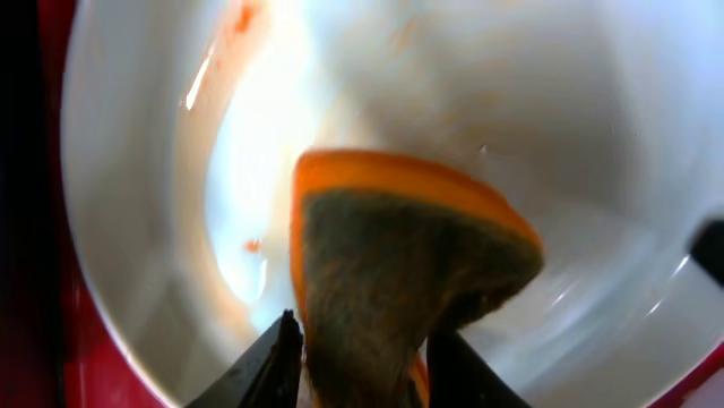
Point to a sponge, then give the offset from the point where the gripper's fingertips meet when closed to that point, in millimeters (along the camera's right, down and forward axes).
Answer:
(395, 261), offset (9, -19, -2)

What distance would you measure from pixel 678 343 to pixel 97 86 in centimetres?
19.9

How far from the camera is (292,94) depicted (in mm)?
83

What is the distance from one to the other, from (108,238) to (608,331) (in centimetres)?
15.8

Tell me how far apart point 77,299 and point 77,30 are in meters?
0.06

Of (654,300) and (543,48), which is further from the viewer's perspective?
(654,300)

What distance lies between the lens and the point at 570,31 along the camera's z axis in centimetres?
9.1

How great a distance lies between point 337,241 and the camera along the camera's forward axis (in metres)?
0.09

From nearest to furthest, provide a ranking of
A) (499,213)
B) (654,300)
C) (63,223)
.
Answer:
1. (63,223)
2. (499,213)
3. (654,300)

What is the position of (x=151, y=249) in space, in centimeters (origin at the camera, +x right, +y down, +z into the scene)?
(-5.3, 1.1, 9.1)

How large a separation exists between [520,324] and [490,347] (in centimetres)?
1.3

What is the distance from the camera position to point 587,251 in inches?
4.62

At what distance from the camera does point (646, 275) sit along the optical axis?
125 millimetres

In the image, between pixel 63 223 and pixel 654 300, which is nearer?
pixel 63 223

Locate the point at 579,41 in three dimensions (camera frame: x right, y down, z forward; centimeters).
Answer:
(5.5, -4.1, 9.2)

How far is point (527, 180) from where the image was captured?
4.13 inches

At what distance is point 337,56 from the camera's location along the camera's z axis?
0.08m

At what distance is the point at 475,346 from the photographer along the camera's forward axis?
0.398 feet
